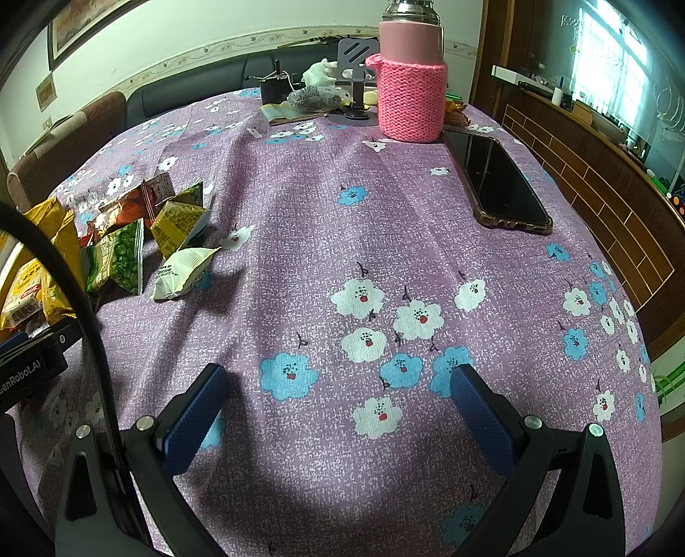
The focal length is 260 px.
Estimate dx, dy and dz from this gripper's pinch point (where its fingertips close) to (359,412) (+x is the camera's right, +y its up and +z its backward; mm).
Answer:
(7, -15, 28)

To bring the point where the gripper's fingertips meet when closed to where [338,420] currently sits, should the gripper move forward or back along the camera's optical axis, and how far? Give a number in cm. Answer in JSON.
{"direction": "back", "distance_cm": 3.0}

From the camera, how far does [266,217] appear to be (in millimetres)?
170

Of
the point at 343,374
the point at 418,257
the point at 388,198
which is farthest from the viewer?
the point at 388,198

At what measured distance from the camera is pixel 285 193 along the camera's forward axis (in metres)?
0.185

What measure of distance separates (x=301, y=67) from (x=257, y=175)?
122.1cm

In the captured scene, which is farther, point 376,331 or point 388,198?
point 388,198

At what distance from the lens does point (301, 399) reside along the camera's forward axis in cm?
10.4

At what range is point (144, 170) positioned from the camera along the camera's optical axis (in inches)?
8.84

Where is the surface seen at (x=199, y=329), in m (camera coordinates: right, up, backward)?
(-0.072, -0.020, -0.121)

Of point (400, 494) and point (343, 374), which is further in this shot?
point (343, 374)

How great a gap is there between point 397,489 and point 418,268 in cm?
11.3

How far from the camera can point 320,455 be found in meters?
0.090

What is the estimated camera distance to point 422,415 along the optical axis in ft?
0.325

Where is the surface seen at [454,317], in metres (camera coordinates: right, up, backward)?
(0.058, -0.014, -0.126)

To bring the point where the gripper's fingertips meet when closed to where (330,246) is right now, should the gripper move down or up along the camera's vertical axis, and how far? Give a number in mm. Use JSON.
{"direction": "up", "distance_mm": 62}

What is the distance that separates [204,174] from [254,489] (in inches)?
10.00

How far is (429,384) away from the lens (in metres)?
0.107

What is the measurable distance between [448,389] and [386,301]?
0.053 m

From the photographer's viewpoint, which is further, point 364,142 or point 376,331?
point 364,142

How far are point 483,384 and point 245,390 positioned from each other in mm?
99

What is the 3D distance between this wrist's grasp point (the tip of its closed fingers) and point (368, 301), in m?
0.034

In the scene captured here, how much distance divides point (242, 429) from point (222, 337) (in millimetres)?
46

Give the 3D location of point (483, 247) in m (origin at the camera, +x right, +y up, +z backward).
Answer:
(0.093, 0.027, -0.151)

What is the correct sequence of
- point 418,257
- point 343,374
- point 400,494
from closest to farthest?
point 400,494 < point 343,374 < point 418,257

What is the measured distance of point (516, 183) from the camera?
18.7 centimetres

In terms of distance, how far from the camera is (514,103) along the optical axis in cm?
71.0
